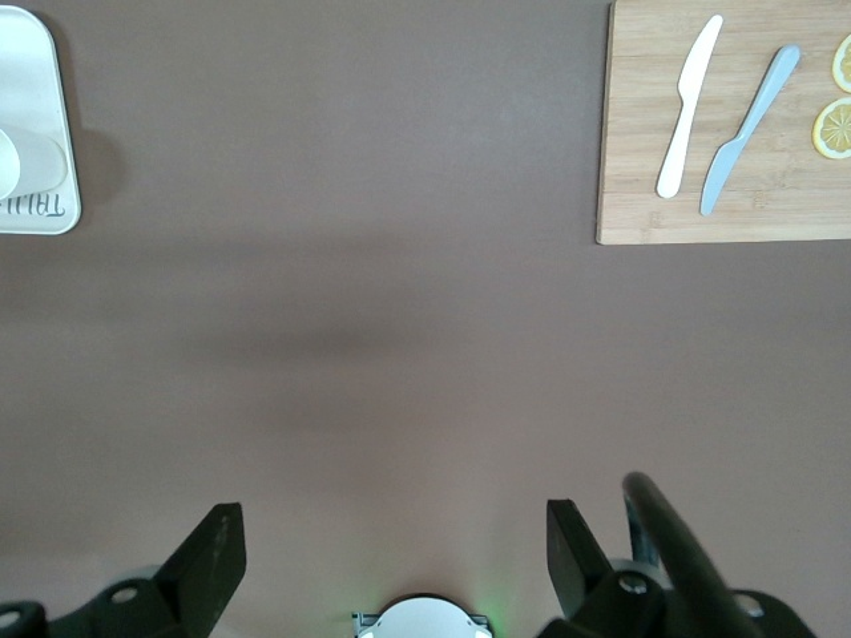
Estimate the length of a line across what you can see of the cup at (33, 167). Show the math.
Real size ≈ 6.0 cm
Endpoints: (33, 132), (33, 193)
Size in pixels = 193 - 132 = 61 px
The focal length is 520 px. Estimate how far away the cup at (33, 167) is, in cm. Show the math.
Depth = focal length · real size / size in pixels = 520 · 6.0 / 61 = 51.1 cm
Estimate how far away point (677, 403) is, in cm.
61.9
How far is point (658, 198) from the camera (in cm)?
54.0
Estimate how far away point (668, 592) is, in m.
0.10
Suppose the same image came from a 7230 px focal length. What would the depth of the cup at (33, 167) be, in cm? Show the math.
Depth = focal length · real size / size in pixels = 7230 · 6.0 / 61 = 711.1 cm
